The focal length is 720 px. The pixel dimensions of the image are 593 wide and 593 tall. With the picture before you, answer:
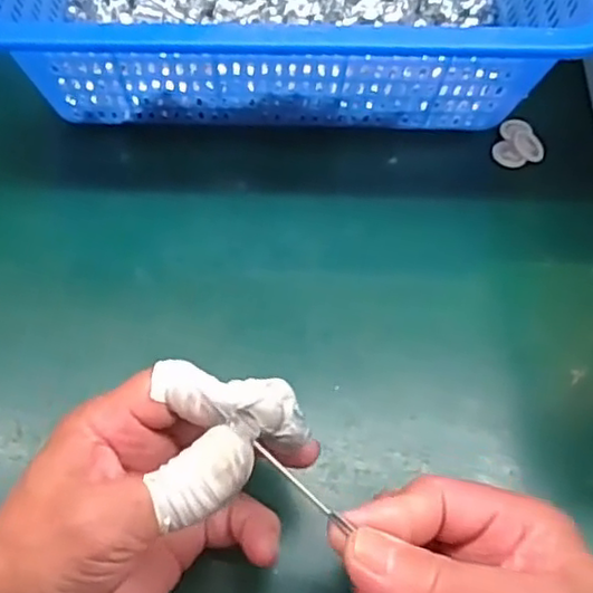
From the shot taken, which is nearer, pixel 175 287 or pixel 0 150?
pixel 175 287

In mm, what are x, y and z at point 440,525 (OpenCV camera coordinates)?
(53, 86, 282)

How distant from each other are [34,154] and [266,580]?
0.957 ft

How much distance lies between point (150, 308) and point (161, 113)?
125 millimetres

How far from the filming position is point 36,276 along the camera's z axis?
1.312ft

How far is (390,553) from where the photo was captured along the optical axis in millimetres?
259

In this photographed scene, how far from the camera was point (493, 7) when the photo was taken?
0.477 metres

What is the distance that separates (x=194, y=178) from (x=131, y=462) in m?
0.241

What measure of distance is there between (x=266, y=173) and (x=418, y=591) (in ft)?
1.000

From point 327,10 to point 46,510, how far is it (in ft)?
1.146

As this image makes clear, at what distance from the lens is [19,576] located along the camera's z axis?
247 mm

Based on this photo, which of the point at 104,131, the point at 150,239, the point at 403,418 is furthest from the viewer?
the point at 104,131

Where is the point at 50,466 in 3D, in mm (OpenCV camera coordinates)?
(-94, 64, 271)

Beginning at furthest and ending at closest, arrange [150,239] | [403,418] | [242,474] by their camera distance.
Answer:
[150,239] → [403,418] → [242,474]

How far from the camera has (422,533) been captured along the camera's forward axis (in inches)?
10.94

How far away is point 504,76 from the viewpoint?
1.309ft

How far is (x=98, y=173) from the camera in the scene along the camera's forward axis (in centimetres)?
45.6

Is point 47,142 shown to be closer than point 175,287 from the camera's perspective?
No

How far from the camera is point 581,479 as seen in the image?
442 mm

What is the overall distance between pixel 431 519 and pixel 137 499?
11.0 cm

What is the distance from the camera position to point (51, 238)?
1.355ft

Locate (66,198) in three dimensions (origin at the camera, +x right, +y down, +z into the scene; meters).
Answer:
(-0.142, -0.061, 0.432)

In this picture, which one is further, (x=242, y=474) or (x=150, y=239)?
(x=150, y=239)
